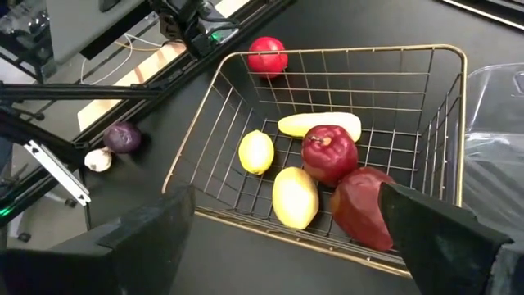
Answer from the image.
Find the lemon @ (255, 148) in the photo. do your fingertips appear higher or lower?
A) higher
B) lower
B) lower
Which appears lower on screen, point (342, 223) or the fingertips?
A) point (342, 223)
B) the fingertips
A) point (342, 223)
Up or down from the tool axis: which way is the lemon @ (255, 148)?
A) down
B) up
A) down
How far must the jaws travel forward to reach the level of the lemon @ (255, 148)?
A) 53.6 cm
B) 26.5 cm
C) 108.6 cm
B) 26.5 cm
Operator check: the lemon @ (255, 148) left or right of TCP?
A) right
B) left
B) left
